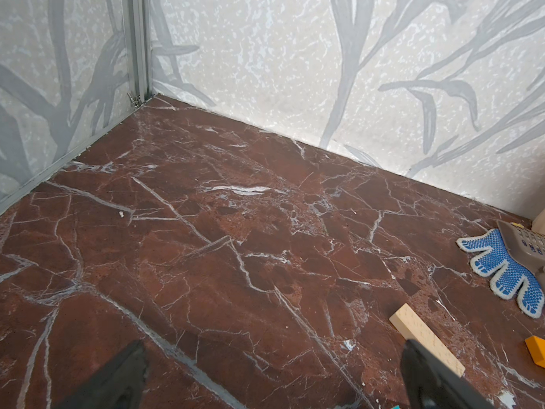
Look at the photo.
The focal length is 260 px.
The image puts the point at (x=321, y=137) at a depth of 563 millimetres.
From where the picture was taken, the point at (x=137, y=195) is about 326 millimetres away.
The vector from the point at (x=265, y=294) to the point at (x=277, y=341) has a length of 46 millimetres.
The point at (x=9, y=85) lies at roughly 305 millimetres from the camera.
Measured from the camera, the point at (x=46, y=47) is 335 millimetres away.
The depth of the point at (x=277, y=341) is 248 millimetres.
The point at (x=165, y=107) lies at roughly 485 millimetres from the camera.
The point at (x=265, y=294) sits 278 millimetres from the camera.
